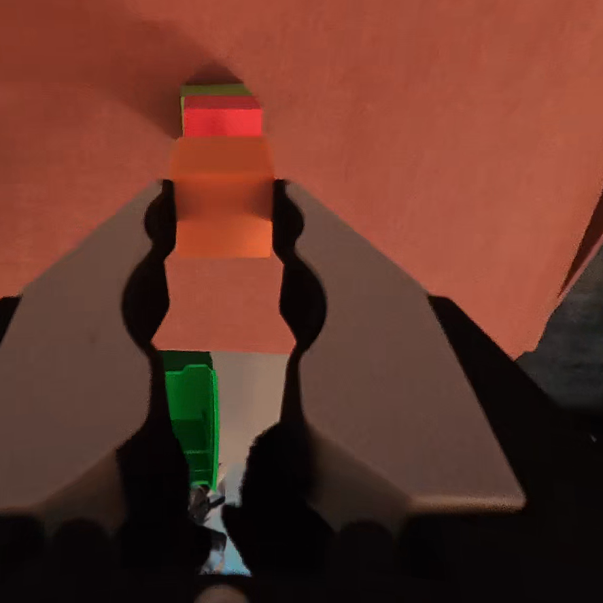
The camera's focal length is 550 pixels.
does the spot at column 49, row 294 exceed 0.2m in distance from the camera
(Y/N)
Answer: N
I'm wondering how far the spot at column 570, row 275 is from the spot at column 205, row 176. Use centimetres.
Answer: 28.4cm
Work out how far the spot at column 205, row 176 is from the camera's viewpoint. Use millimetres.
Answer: 129mm
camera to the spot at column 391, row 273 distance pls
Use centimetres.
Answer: 10.3cm
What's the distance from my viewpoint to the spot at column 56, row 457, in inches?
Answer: 2.6in
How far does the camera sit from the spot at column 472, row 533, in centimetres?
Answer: 6.7cm
